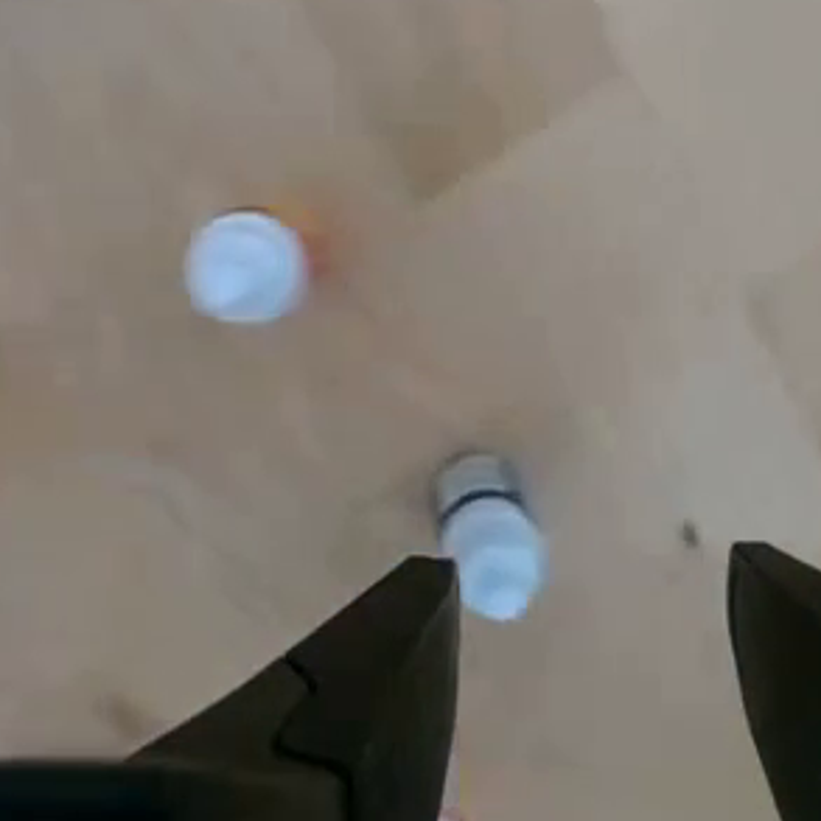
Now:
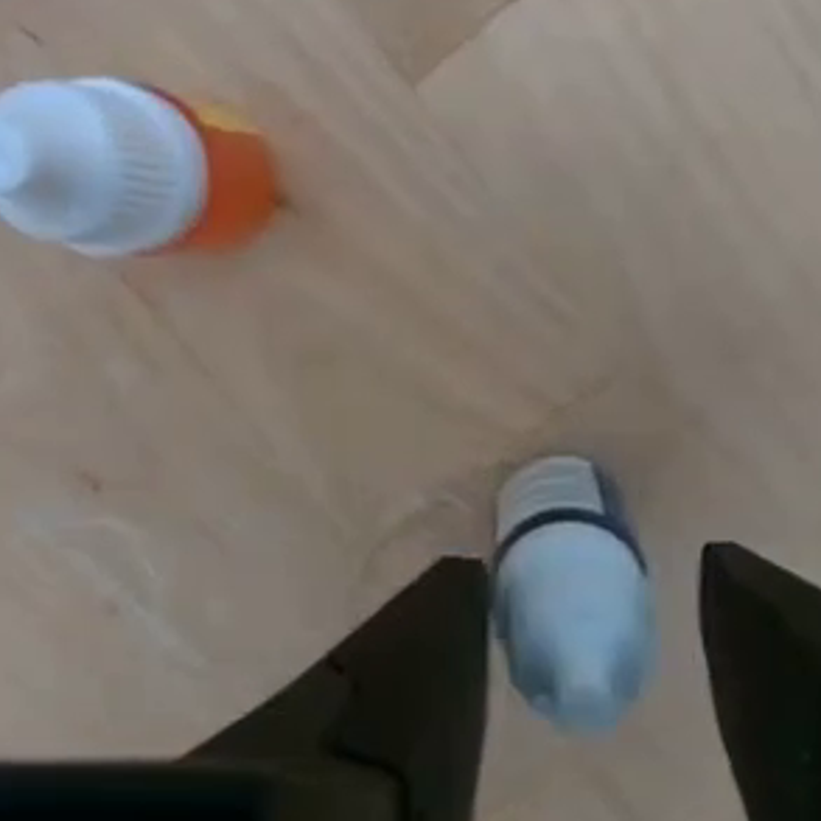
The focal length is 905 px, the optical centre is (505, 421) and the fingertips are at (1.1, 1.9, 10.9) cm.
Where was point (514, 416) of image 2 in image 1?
[457, 422]
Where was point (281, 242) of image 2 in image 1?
[320, 298]
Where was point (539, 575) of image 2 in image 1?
[469, 535]
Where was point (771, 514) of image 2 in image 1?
[623, 497]
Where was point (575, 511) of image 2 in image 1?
[494, 491]
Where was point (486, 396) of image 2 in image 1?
[440, 410]
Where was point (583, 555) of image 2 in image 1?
[499, 521]
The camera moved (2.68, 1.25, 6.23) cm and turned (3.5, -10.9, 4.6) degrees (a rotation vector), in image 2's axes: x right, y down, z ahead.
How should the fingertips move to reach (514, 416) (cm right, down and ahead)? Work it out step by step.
In image 1: (457, 422)
Lens distortion: small
With the camera's turn undone = (457, 422) rotated by (-3.5, 10.9, -4.6) degrees = (632, 475)
Shift in x = 632 - 514 = 118 px
Pixels from centre = 632 - 505 = 127 px
Depth = (focal length * move right - pixels from centre * move ahead) / shift = (905 * 2.68 - 127 * 6.23) / 118 = (2425.4 - 791.21) / 118 = 1634.19 / 118 = 13.8 cm
Right of the camera = (x - centre x) * depth / focal length = (514 - 505) * 13.8 / 905 = 0.1 cm
Down from the camera = (y - centre y) * depth / focal length = (416 - 421) * 13.8 / 905 = -0.1 cm
From the fingertips = (right, down, depth) - fingertips = (0.1, -0.1, 13.8) - (1.1, 1.9, 10.9) = (-1.0, -2.0, 2.9) cm
Between the fingers? no
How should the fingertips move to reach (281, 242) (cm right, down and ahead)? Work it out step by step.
In image 1: (320, 298)
Lens distortion: small
With the camera's turn undone = (320, 298) rotated by (-3.5, 10.9, -4.6) degrees = (488, 364)
Shift in x = 488 - 281 = 207 px
Pixels from centre = 488 - 505 = -17 px
Depth = (focal length * move right - pixels from centre * move ahead) / shift = (905 * 2.68 - (-17) * 6.23) / 207 = (2425.4 - (-105.91)) / 207 = 2531.31 / 207 = 12.2 cm
Right of the camera = (x - centre x) * depth / focal length = (281 - 505) * 12.2 / 905 = -3.0 cm
Down from the camera = (y - centre y) * depth / focal length = (242 - 421) * 12.2 / 905 = -2.4 cm
From the fingertips = (right, down, depth) - fingertips = (-3.0, -2.4, 12.2) - (1.1, 1.9, 10.9) = (-4.1, -4.3, 1.3) cm
Between the fingers? no
